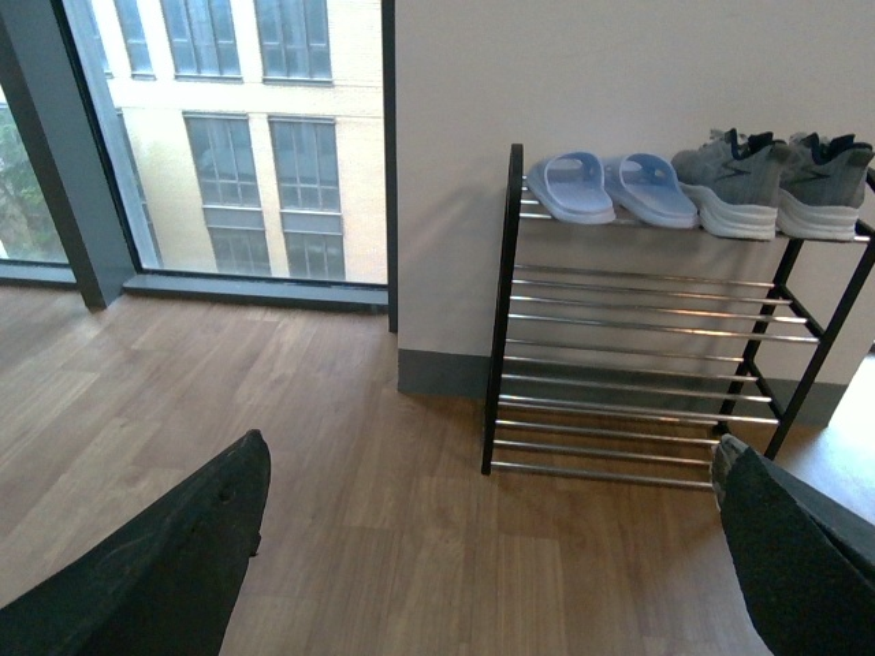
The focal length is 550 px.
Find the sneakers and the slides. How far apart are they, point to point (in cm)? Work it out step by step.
Sneakers: pixel (732, 185), depth ≈ 68.4 cm
Slides: pixel (573, 186), depth ≈ 76.6 cm
Offset across the image ≈ 18.2 cm
Depth offset = 76.6 - 68.4 = 8.2 cm
Straight-line distance = √(offset across the image² + depth offset²) = √(18.2² + 8.2²) = 20.0 cm
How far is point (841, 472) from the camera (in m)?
0.974
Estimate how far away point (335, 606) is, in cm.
77.0
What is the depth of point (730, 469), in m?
0.093
